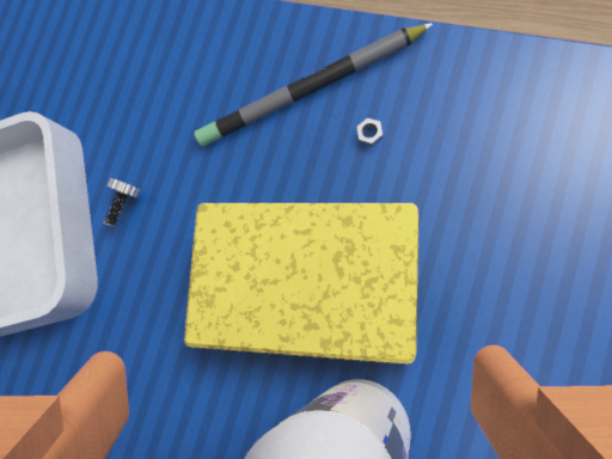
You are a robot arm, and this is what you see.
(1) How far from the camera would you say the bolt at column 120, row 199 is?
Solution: Roughly 29.0cm.
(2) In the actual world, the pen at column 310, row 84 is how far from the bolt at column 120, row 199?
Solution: Roughly 13.0cm.
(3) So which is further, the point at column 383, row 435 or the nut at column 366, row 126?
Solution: The nut at column 366, row 126.
